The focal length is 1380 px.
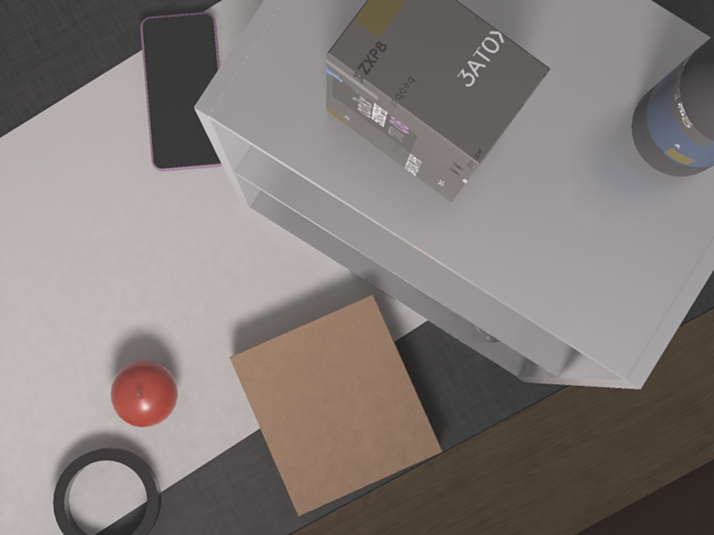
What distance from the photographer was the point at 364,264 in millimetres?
1307

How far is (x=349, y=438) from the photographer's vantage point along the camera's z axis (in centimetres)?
126.4

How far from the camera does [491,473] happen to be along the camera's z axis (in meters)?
1.988

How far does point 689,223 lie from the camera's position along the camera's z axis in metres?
0.842

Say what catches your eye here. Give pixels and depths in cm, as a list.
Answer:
- box (335, 404): 126.6 cm
- phone (178, 87): 131.8 cm

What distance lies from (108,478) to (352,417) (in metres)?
0.239

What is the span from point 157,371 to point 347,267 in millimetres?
204

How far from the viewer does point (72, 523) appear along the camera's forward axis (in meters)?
1.278

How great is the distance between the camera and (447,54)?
27.18 inches

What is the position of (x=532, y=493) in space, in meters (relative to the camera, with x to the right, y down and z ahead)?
(0.252, 0.326, 1.987)

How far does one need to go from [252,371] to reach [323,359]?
67mm

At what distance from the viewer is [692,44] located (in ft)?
2.789

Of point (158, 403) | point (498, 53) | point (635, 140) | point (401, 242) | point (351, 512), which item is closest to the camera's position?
point (498, 53)

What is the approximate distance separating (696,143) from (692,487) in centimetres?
123.2

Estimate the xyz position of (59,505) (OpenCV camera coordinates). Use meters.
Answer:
(-0.274, 0.220, 1.270)

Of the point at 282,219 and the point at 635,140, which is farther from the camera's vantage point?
the point at 282,219

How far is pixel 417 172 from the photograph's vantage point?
822 millimetres

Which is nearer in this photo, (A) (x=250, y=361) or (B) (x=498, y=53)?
(B) (x=498, y=53)
